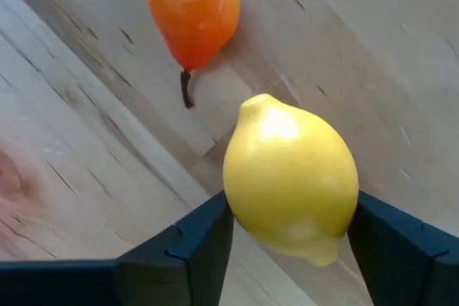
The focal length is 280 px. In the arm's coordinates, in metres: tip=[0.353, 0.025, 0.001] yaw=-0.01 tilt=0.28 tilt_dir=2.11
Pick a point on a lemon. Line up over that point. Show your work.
Lemon: pixel (291, 177)
Where the gripper would land: (294, 198)
Offset right in the picture ~ 0.001 m
Offset up in the picture ~ 0.014 m
Picture right, in the arm's axes = (cos(yaw), sin(yaw)) = (cos(-0.01), sin(-0.01)) = (1.000, -0.010)
Picture up, in the arm's axes = (-sin(yaw), cos(yaw)) = (0.010, 1.000)
Move = offset right * picture right + offset up * picture up = 0.001 * (1.000, -0.010) + 0.014 * (0.010, 1.000) = (0.001, 0.014) m
Goal = tip + move = (0.353, 0.025) + (0.001, 0.014) = (0.354, 0.039) m
Length of the move = sqrt(0.001**2 + 0.014**2) = 0.014 m
Lined up already (within 0.02 m)? 0.014 < 0.02, so yes
